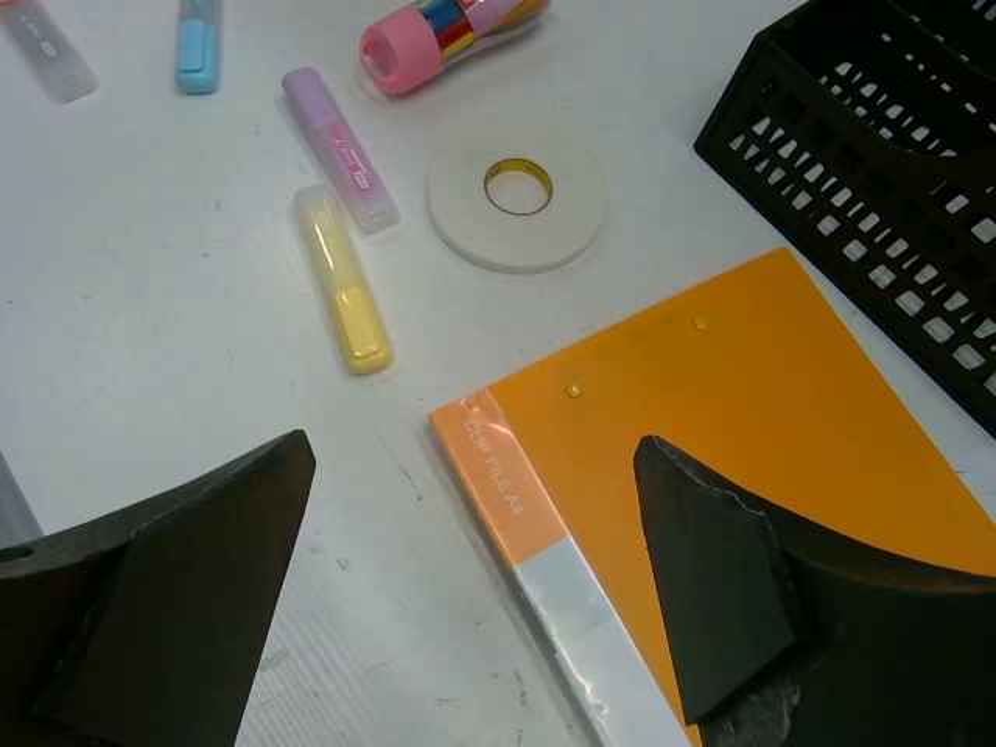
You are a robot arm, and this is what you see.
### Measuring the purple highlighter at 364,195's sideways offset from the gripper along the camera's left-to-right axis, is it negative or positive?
negative

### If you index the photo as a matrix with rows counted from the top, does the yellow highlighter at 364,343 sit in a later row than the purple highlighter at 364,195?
yes

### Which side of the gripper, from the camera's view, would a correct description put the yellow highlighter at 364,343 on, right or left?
left

